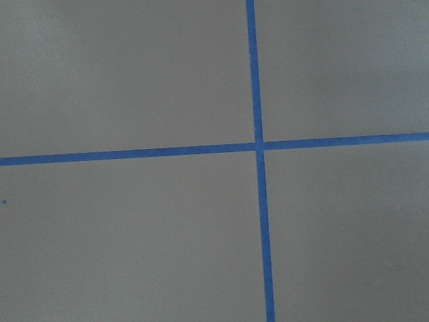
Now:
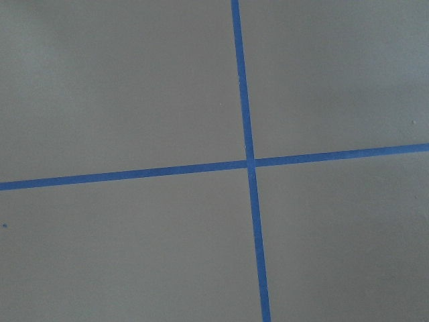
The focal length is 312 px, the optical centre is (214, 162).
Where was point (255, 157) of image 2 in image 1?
[264, 140]
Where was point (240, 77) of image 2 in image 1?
[251, 56]
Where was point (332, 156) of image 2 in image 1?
[344, 141]
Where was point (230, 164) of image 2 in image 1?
[238, 146]
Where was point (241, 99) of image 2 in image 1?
[252, 79]
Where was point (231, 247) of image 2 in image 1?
[236, 232]
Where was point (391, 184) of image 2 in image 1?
[404, 173]
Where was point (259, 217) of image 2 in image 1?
[266, 202]
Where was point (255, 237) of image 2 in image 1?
[261, 222]
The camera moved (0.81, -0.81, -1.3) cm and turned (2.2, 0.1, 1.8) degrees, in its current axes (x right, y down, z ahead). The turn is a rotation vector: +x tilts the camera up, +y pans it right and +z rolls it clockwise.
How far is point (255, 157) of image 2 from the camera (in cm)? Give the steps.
Same point in image 1: (264, 140)
Lens distortion: small
Corrected for the turn = (264, 140) rotated by (-2.2, -0.1, -1.8) degrees = (263, 150)
Shift in x = 263 - 255 = 8 px, too small to triangulate
Depth by eye ~ 38.6 cm
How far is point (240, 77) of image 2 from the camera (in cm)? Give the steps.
Same point in image 1: (251, 56)
Lens distortion: small
Corrected for the turn = (251, 56) rotated by (-2.2, -0.1, -1.8) degrees = (247, 68)
Shift in y = 68 - 77 = -9 px, too small to triangulate
Depth by eye ~ 39.5 cm
